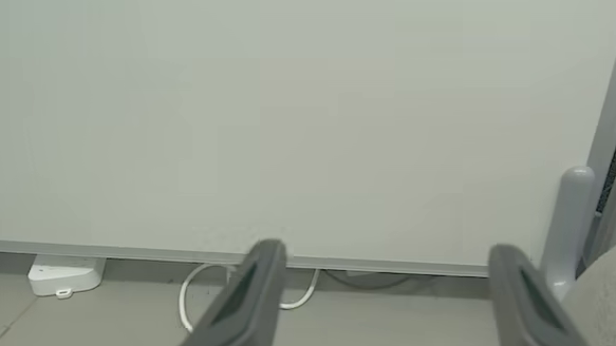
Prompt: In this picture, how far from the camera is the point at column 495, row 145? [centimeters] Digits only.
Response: 59.9

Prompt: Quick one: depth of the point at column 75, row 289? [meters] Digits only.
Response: 0.817

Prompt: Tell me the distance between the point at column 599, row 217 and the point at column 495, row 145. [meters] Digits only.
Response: 0.185

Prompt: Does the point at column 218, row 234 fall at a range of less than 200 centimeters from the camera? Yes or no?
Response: Yes.

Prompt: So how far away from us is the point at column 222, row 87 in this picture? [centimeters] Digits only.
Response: 62.8

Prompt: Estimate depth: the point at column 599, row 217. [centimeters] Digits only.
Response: 62.8

